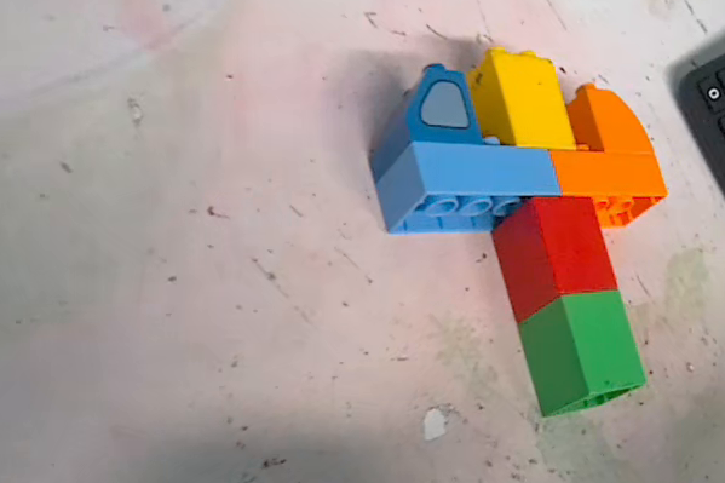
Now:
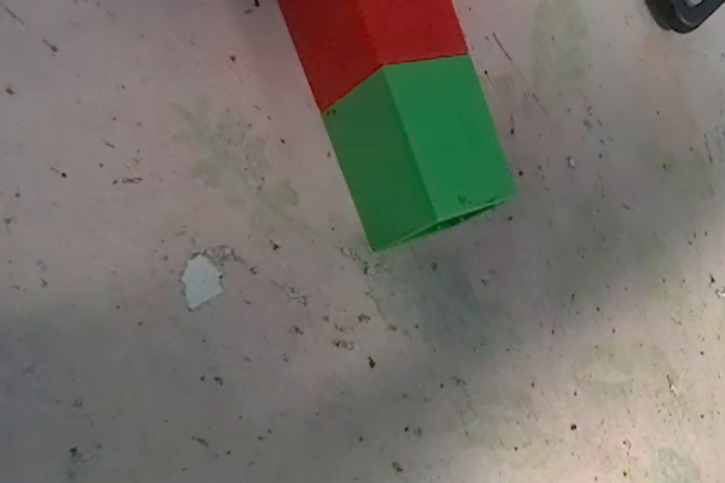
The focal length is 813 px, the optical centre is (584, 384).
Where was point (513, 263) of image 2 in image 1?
[640, 436]
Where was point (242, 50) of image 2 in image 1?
[472, 283]
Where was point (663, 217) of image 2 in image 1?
out of view
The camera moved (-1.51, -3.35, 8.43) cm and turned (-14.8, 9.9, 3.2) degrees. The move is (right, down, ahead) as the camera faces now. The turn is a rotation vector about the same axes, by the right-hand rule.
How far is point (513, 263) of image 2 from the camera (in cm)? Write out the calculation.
Match in image 1: (640, 436)
Lens distortion: small, but non-square pixels can throw off triangulation
Depth by eye ≈ 26.9 cm
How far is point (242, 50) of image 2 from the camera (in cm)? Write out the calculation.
Match in image 1: (472, 283)
Lens distortion: small, but non-square pixels can throw off triangulation
Depth by eye ≈ 21.0 cm
